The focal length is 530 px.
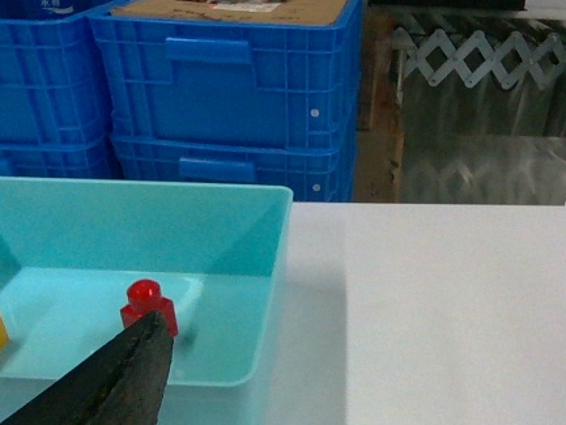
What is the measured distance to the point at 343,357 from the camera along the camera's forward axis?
439 millimetres

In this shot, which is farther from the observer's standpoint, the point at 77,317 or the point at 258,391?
the point at 77,317

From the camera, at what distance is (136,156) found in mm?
747

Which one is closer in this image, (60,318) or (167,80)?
(60,318)

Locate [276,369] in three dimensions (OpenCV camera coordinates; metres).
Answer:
(-0.005, 0.128, 0.428)

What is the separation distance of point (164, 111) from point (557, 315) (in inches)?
20.82

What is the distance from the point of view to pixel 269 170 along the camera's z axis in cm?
71.3

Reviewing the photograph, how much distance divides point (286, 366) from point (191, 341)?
0.277 ft

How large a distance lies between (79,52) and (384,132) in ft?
2.071

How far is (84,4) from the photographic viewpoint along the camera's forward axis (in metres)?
0.995

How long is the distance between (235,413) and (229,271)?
233 millimetres

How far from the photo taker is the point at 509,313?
0.484m

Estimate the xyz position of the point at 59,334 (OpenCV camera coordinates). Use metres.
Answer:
(-0.188, 0.104, 0.463)

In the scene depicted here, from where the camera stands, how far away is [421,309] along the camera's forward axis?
489 mm

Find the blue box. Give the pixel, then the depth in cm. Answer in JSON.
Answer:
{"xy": [220, 420], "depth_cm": 30.4}

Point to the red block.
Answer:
(148, 305)

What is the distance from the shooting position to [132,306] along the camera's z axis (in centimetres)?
42.1

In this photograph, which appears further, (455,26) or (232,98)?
(455,26)

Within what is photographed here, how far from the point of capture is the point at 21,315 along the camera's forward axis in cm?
48.6
